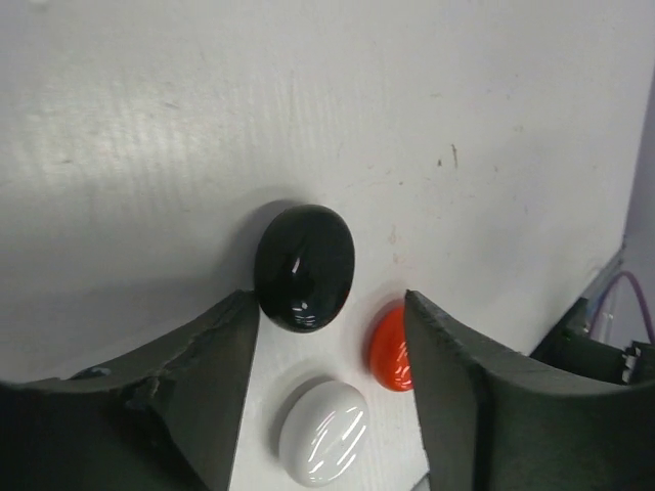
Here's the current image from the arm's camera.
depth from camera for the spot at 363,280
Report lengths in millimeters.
202 millimeters.
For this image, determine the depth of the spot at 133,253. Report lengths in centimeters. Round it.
About 12 centimeters from the camera.
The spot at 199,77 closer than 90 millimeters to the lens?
nope
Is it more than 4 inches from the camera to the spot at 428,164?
yep
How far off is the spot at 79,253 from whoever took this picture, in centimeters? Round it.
About 11 centimeters.
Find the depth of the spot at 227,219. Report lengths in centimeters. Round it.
Roughly 14 centimeters from the viewpoint.
